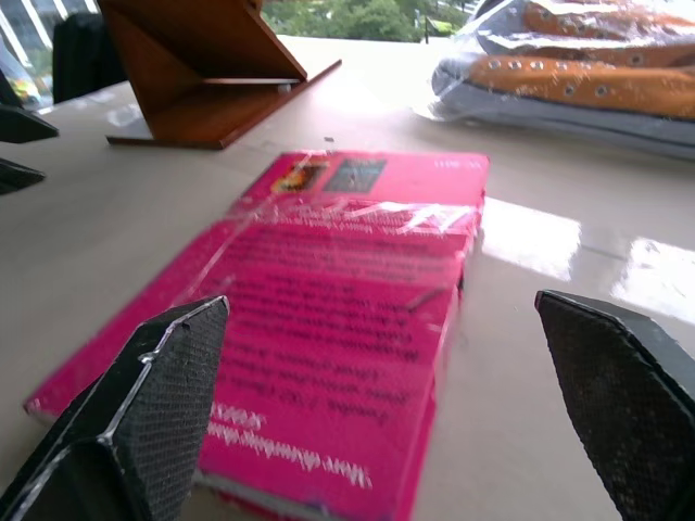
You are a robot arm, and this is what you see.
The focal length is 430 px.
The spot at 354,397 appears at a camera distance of 14.6 cm.
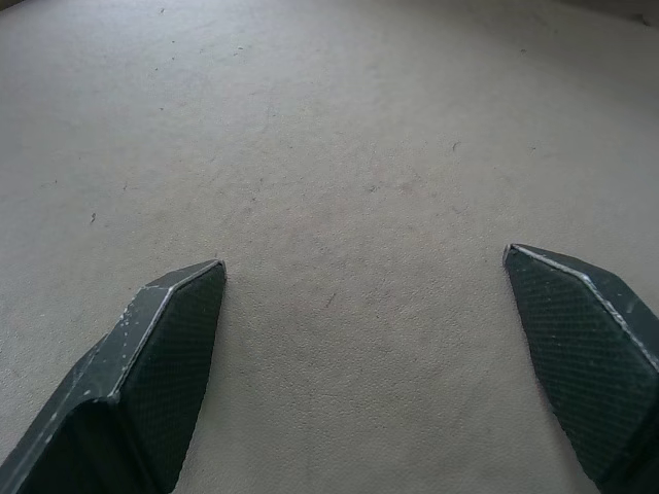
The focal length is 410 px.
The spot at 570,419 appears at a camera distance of 7.5 cm.
